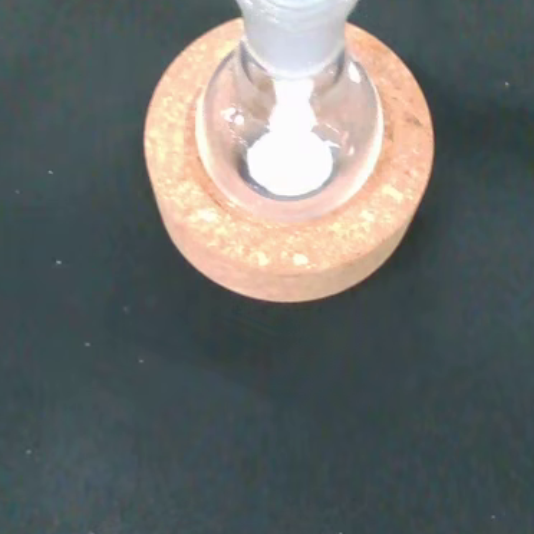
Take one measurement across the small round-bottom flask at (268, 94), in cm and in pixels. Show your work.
Physical size ~ 4.6 cm
Opposite edges: (204, 92), (377, 98)
Size in pixels = sqrt((377 - 204)**2 + (98 - 92)**2) = 173 px
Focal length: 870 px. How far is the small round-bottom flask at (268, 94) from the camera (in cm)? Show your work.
Depth = focal length * physical size / size in pixels = 870 * 4.6 / 173 = 23.1 cm
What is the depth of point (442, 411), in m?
0.246
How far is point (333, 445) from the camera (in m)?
0.242
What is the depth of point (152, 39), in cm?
27.8
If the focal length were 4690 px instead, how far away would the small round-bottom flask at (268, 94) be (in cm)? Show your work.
Depth = focal length * physical size / size in pixels = 4690 * 4.6 / 173 = 124.7 cm
